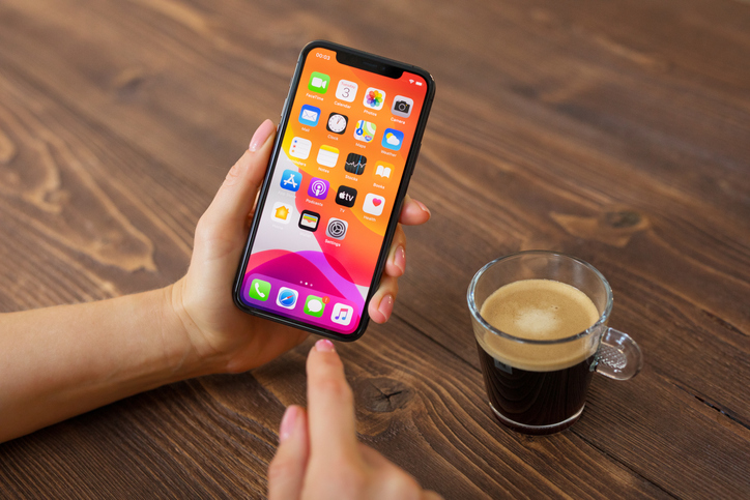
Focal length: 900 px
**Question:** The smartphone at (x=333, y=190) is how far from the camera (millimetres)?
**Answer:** That's 446 mm.

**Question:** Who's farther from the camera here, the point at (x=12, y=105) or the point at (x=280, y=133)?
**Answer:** The point at (x=12, y=105) is further.

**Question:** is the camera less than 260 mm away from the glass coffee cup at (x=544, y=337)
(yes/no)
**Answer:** no

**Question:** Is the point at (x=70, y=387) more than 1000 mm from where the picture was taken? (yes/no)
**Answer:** no

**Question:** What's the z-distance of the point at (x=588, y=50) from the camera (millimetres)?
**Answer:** About 626 mm from the camera.

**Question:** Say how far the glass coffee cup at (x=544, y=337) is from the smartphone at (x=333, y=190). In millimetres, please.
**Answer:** My estimate is 127 mm.

